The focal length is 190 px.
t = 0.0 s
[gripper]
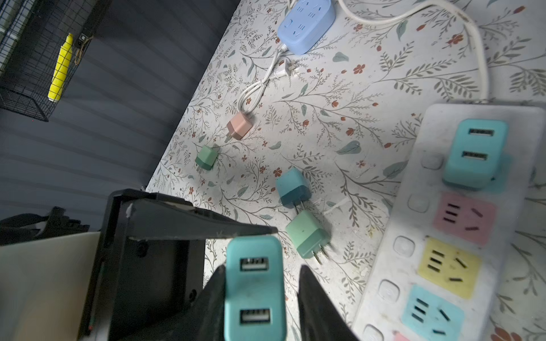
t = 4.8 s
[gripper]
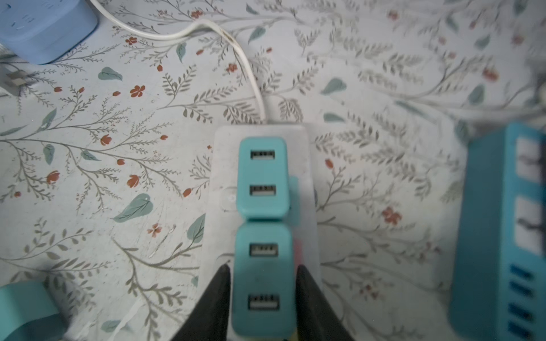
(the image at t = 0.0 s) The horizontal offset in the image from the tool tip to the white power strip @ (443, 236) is 16.1 centimeters to the right.
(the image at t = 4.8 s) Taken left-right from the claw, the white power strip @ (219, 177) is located 3.1 centimeters to the left.
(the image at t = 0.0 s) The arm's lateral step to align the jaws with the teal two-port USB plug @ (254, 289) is 0.3 centimeters to the left.
